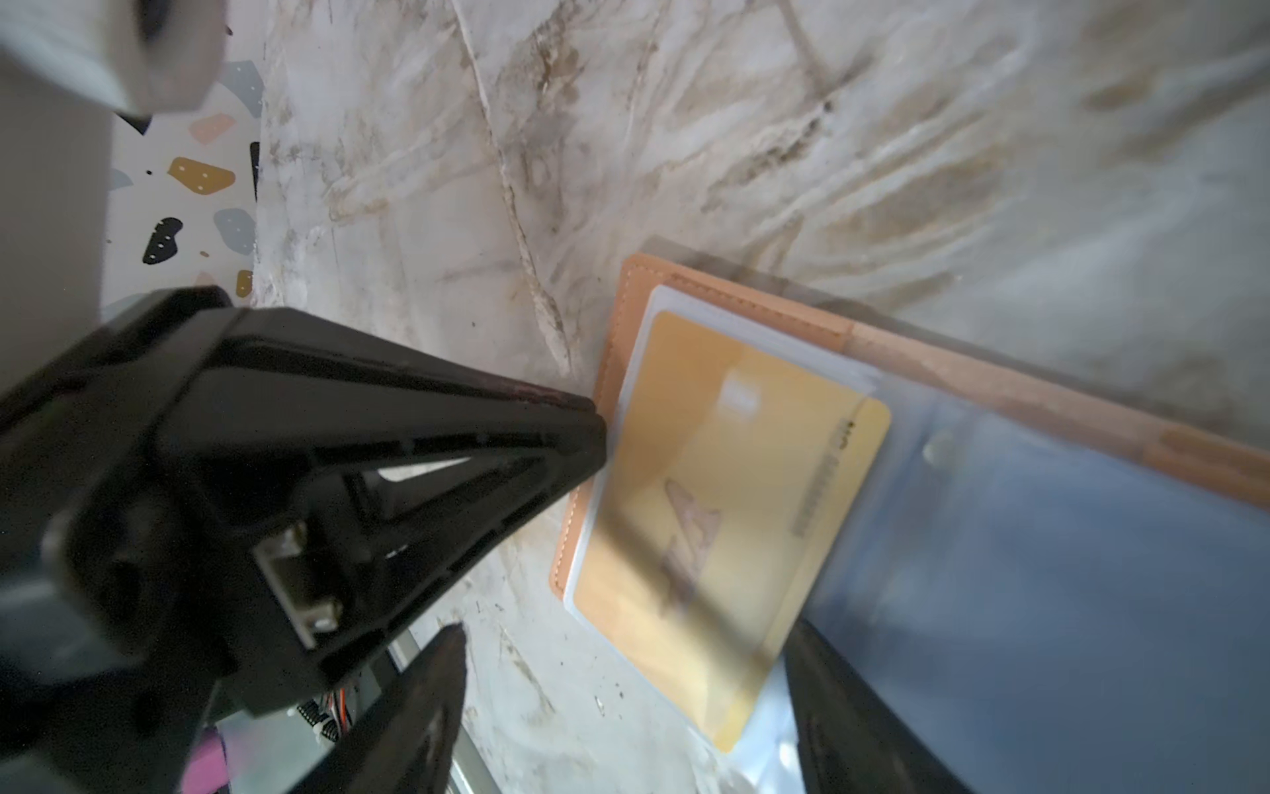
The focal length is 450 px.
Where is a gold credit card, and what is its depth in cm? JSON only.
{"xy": [747, 442], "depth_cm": 9.7}
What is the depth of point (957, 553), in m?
0.079
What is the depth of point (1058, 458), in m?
0.071
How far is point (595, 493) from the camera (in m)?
0.130
